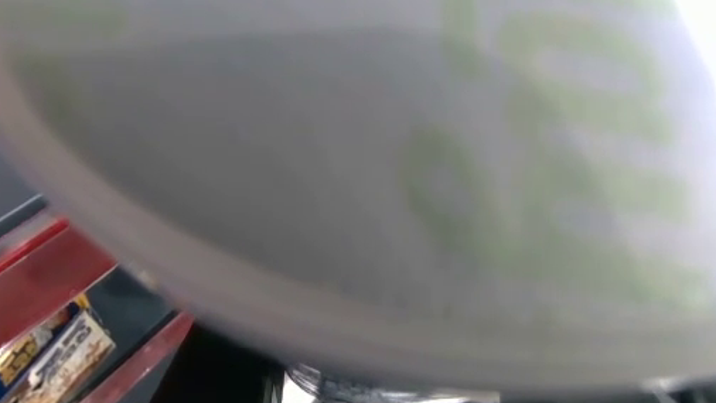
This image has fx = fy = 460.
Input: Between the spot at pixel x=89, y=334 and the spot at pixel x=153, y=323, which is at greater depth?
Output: Comparing how far the spot at pixel x=89, y=334 and the spot at pixel x=153, y=323 are from the camera, the farther is the spot at pixel x=153, y=323.
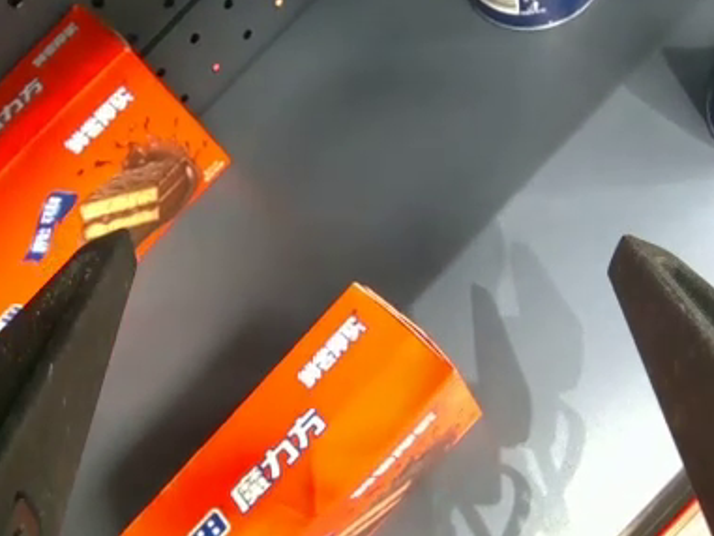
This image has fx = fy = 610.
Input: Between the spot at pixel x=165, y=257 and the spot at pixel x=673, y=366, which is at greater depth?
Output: Comparing how far the spot at pixel x=165, y=257 and the spot at pixel x=673, y=366 are from the camera, the farther is the spot at pixel x=165, y=257.
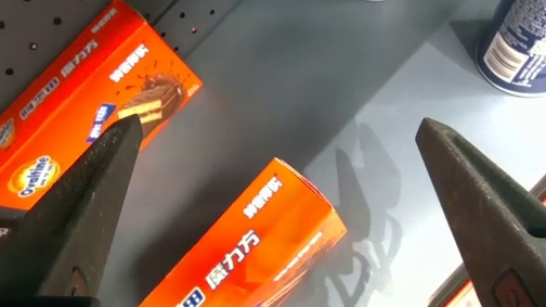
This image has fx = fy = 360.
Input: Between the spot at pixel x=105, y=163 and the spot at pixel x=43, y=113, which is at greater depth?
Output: Comparing how far the spot at pixel x=105, y=163 and the spot at pixel x=43, y=113 are from the camera, the farther is the spot at pixel x=43, y=113.
